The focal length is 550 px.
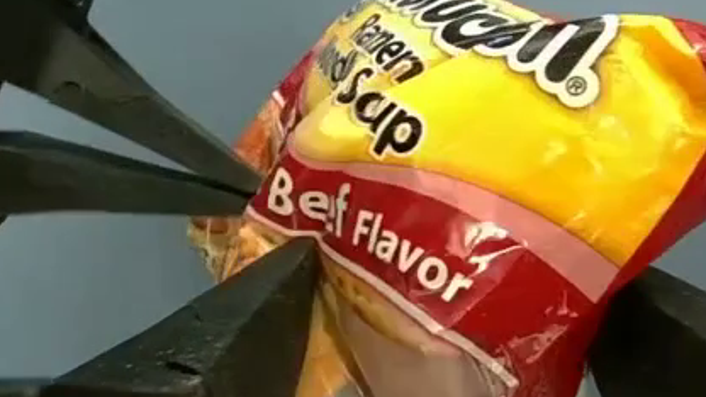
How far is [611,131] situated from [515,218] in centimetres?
1.8

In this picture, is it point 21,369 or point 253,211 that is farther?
point 21,369

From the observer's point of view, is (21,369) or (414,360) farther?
(21,369)

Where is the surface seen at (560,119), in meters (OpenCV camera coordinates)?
(0.031, -0.012, 0.080)

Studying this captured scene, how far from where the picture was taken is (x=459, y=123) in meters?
0.089

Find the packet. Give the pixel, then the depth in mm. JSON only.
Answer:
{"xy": [542, 160], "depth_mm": 79}

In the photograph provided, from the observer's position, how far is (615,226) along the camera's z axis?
2.94 inches

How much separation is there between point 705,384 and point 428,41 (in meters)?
0.072

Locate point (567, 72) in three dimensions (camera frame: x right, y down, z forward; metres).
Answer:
(0.033, -0.019, 0.081)

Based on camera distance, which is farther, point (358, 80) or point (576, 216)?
point (358, 80)

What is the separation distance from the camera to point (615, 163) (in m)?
0.075

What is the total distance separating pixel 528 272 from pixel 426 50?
0.047 meters

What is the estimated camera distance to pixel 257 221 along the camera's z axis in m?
0.124

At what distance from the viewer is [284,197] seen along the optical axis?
11.6 cm

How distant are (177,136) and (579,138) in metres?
0.102

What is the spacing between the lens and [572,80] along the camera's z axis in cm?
8.1

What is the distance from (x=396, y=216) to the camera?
0.091 m

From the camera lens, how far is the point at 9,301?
0.236 m
